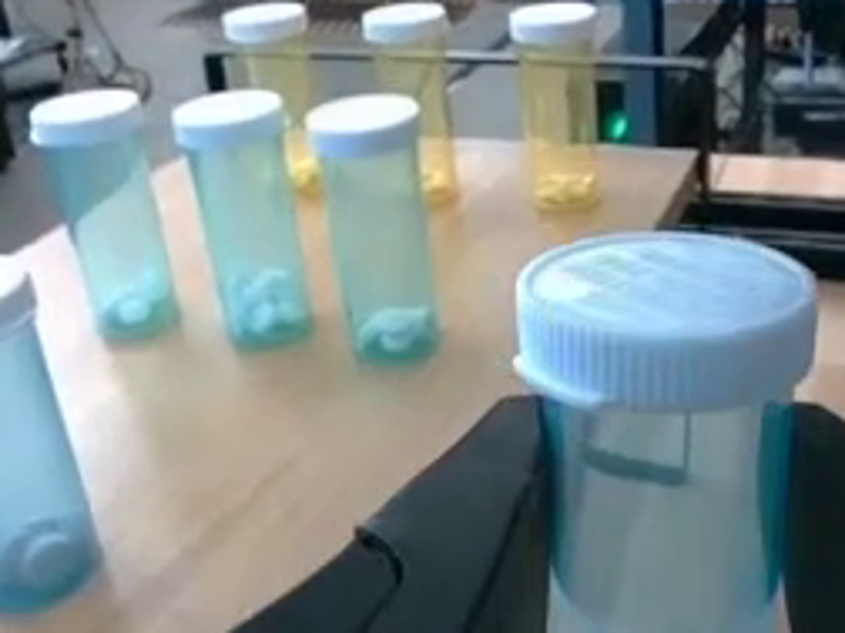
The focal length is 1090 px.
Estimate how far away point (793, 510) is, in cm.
9.6
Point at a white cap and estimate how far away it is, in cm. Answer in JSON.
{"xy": [665, 319], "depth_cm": 9.4}
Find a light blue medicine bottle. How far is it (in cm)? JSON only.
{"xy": [85, 125], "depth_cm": 26.3}
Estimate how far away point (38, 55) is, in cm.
389.4
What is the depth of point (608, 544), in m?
0.099
